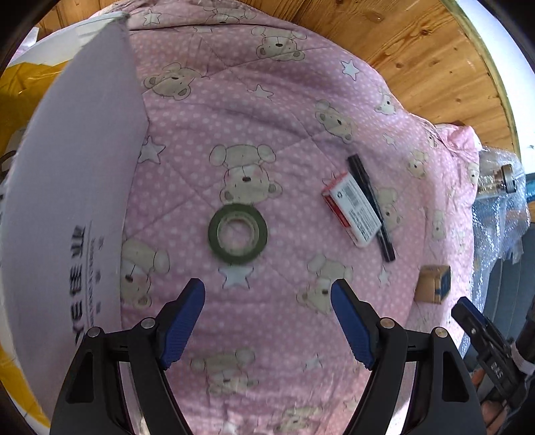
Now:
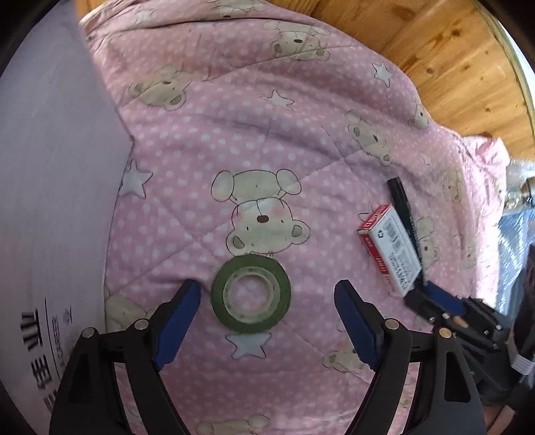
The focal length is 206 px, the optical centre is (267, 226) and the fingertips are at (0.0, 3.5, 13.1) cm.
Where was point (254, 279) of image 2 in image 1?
[240, 222]
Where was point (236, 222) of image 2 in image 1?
[227, 181]
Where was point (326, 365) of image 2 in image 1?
[300, 301]
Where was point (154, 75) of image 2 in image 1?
[163, 71]
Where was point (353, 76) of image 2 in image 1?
[324, 72]
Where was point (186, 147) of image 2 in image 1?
[190, 127]
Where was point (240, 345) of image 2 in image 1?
[229, 276]
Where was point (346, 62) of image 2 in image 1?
[318, 61]
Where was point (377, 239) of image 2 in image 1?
[337, 199]
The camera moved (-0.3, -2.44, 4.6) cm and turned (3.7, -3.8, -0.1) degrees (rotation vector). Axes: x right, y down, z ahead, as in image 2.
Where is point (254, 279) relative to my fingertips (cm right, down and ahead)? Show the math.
In image 1: (240, 222)
Lens distortion: small
With the camera's turn undone = (240, 222) rotated by (-3.7, 3.8, 0.1) degrees = (254, 235)
Disparity in y = 235 - 279 = -44 px
Pixels from centre = 235 - 226 = 9 px
Depth = (focal length * move down - pixels from centre * move ahead) / disparity = (206 * (-2.44) - 9 * 4.6) / (-44) = (-502.64 - 41.4) / (-44) = -544.04 / (-44) = 12.4 cm
Right of the camera = (x - centre x) * depth / focal length = (254 - 267) * 12.4 / 206 = -0.8 cm
Down from the camera = (y - centre y) * depth / focal length = (279 - 226) * 12.4 / 206 = 3.2 cm
Offset = (right, down, depth) - fingertips = (-0.8, 3.2, 12.4) - (0.0, 3.5, 13.1) = (-0.8, -0.3, -0.7) cm
Would closing now pinch that exact spot? yes
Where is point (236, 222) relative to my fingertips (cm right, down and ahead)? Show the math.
In image 1: (227, 181)
Lens distortion: small
With the camera's turn undone = (227, 181) rotated by (-3.7, 3.8, 0.1) degrees = (241, 195)
Disparity in y = 195 - 222 = -27 px
Pixels from centre = 195 - 226 = -31 px
Depth = (focal length * move down - pixels from centre * move ahead) / disparity = (206 * (-2.44) - (-31) * 4.6) / (-27) = (-502.64 - (-142.6)) / (-27) = -360.04 / (-27) = 13.3 cm
Right of the camera = (x - centre x) * depth / focal length = (236 - 267) * 13.3 / 206 = -2.0 cm
Down from the camera = (y - centre y) * depth / focal length = (222 - 226) * 13.3 / 206 = -0.3 cm
Offset = (right, down, depth) - fingertips = (-2.0, -0.3, 13.3) - (0.0, 3.5, 13.1) = (-2.0, -3.8, 0.2) cm
Would closing now pinch that exact spot? no
